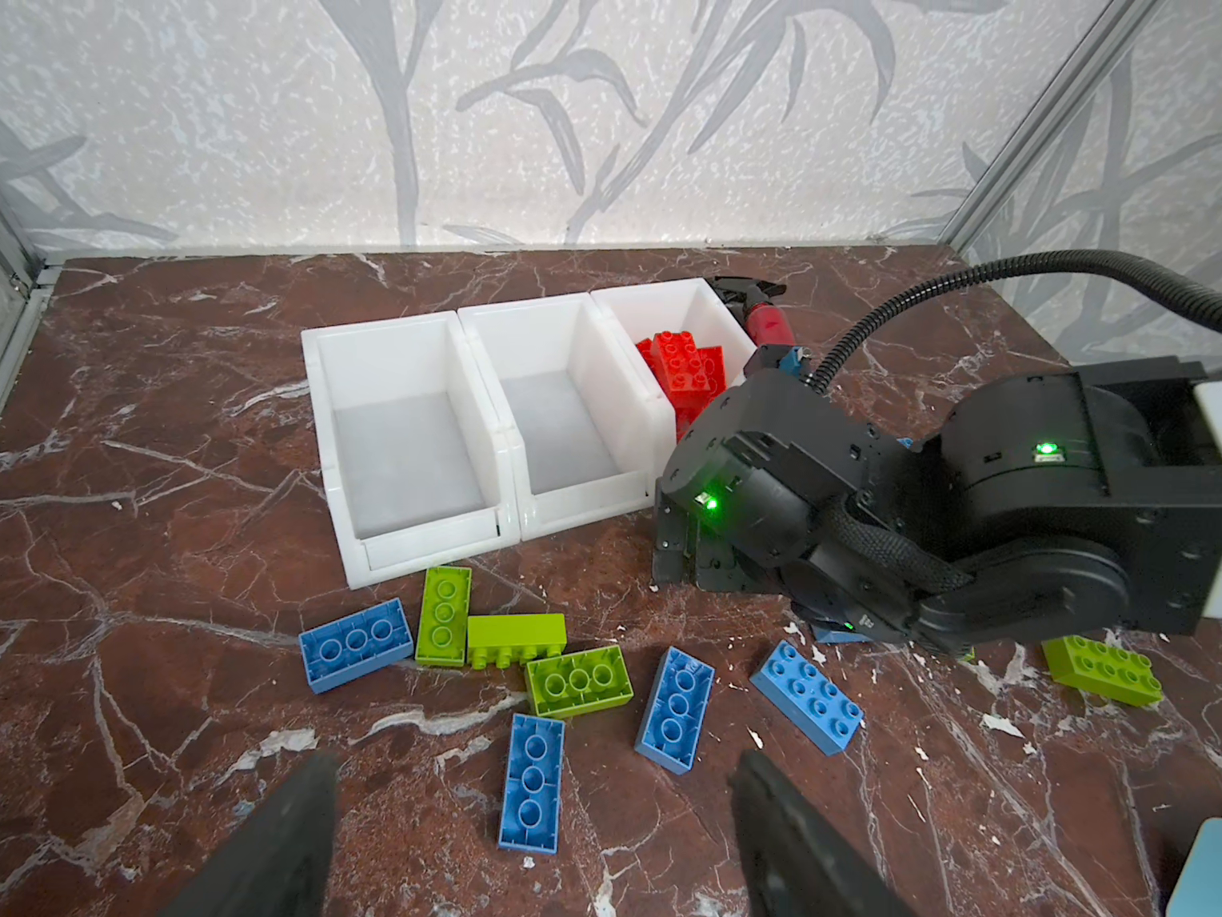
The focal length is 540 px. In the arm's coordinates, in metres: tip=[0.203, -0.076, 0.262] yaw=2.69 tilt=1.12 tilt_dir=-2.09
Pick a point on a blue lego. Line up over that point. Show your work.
Blue lego: pixel (533, 785)
Spot straight below the gripper: (466, 879)
Offset right in the image: about 0.036 m
Offset up in the image: about 0.041 m
Image right, in the arm's axes = (cos(yaw), sin(yaw)) = (cos(2.69), sin(2.69)) = (-0.900, 0.436)
Image up, in the arm's axes = (-sin(yaw), cos(yaw)) = (-0.436, -0.900)
Move = offset right * image right + offset up * image up = 0.036 * (-0.900, 0.436) + 0.041 * (-0.436, -0.900) = (-0.050, -0.021) m
Target = tip + move = (0.203, -0.076) + (-0.050, -0.021) = (0.153, -0.097) m
Distance to move = sqrt((-0.050)^2 + (-0.021)^2) = 0.054 m
Already lined up (within 0.02 m)? 0.054 >= 0.02, so no
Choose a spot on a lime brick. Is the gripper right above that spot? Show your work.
Lime brick: pixel (581, 682)
Spot straight below the gripper: (466, 879)
Offset right in the image: about 0.068 m
Offset up in the image: about 0.098 m
Image right, in the arm's axes = (cos(yaw), sin(yaw)) = (cos(2.69), sin(2.69)) = (-0.900, 0.436)
Image up, in the arm's axes = (-sin(yaw), cos(yaw)) = (-0.436, -0.900)
Move = offset right * image right + offset up * image up = 0.068 * (-0.900, 0.436) + 0.098 * (-0.436, -0.900) = (-0.104, -0.059) m
Target = tip + move = (0.203, -0.076) + (-0.104, -0.059) = (0.099, -0.135) m
Distance to move = sqrt((-0.104)^2 + (-0.059)^2) = 0.120 m
Lined up (within 0.02 m)? 0.120 >= 0.02, so no
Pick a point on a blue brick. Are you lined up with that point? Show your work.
Blue brick: pixel (788, 678)
Spot straight below the gripper: (466, 879)
Offset right in the image: about 0.211 m
Offset up in the image: about 0.103 m
Image right, in the arm's axes = (cos(yaw), sin(yaw)) = (cos(2.69), sin(2.69)) = (-0.900, 0.436)
Image up, in the arm's axes = (-sin(yaw), cos(yaw)) = (-0.436, -0.900)
Move = offset right * image right + offset up * image up = 0.211 * (-0.900, 0.436) + 0.103 * (-0.436, -0.900) = (-0.235, -0.001) m
Target = tip + move = (0.203, -0.076) + (-0.235, -0.001) = (-0.032, -0.077) m
Distance to move = sqrt((-0.235)^2 + (-0.001)^2) = 0.235 m
Lined up (within 0.02 m)? 0.235 >= 0.02, so no
